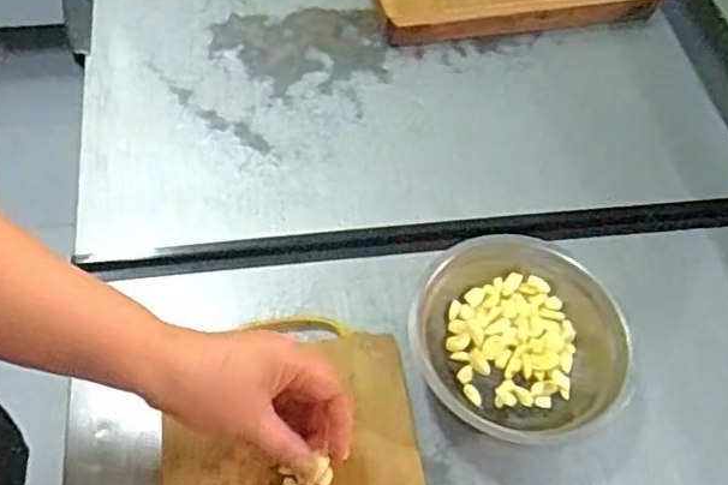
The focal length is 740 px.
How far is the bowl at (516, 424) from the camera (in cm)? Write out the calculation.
Opposite edges: (409, 339), (632, 339)
Physical size ≈ 17.0 cm
Size in pixels = 632 - 409 = 223 px
Distance from the camera = focal length × physical size / size in pixels = 740 × 17.0 / 223 = 56.4 cm
